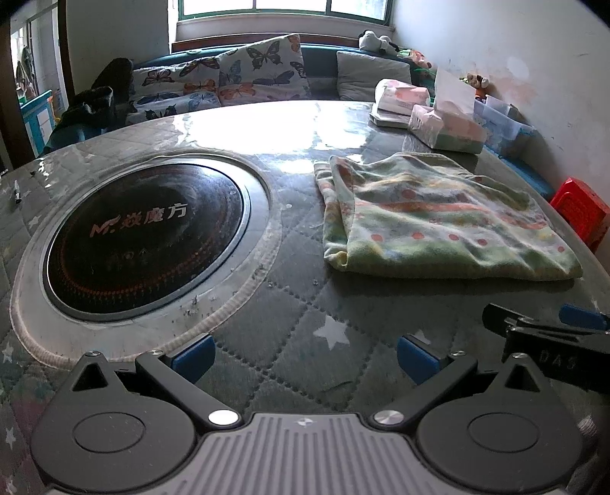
[request] Is point <216, 329> at less than 8 centimetres from the camera?
[reply] no
[request] Looking at this photo, is point <252, 367> farther from the camera than point <506, 223>?
[reply] no
[request] Please estimate how far point <490, 202> lies from point <252, 367>. (Unit: cm)
[reply] 31 centimetres
[request] What distance is point <402, 183> from the camera at (cm)?
[reply] 26 centimetres
[request] What depth would a depth sensor at the camera report for point <508, 72> (cm)?
[reply] 118 centimetres
[request] From this vantage point, how far off is point <172, 395> (cm)?
[reply] 7 centimetres
[request] does the camera sit more than 60 centimetres from point <490, 202>
[reply] no
[request] Estimate the distance that separates point <172, 395> and point <508, 72>. (Unit: cm)
[reply] 224 centimetres
